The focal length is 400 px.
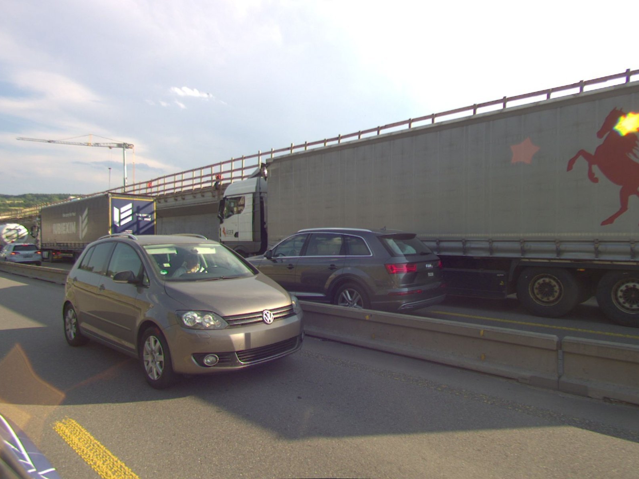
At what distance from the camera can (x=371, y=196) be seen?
391 inches

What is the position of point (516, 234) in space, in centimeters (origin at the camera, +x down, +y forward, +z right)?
(-9, 765, 384)

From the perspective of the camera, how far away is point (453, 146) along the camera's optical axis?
847cm

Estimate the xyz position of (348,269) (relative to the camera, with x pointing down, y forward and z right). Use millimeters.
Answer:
(488, 6748, 501)

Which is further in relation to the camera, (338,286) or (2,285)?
(2,285)

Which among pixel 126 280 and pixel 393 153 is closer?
pixel 126 280

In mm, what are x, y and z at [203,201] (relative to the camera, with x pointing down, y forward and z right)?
(-2509, 27506, -7910)

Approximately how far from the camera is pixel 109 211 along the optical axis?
2150cm

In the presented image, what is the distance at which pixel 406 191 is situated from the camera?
9211mm

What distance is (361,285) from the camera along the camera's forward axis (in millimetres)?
6620

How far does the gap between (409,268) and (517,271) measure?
11.1 feet

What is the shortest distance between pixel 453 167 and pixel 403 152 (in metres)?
1.31

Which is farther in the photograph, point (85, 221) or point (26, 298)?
point (85, 221)

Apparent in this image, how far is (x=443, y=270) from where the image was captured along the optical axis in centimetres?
609

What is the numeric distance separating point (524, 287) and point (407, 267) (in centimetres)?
358

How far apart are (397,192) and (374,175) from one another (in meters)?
0.85

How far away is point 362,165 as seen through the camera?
10098 mm

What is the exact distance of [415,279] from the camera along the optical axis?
5.95 meters

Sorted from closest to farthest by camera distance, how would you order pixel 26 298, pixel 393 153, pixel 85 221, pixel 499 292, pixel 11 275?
pixel 499 292
pixel 393 153
pixel 26 298
pixel 11 275
pixel 85 221

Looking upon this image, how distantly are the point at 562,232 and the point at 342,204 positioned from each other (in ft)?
17.0

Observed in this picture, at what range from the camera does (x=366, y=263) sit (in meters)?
6.53

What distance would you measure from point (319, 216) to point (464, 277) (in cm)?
530

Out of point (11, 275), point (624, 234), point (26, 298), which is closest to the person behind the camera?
point (624, 234)
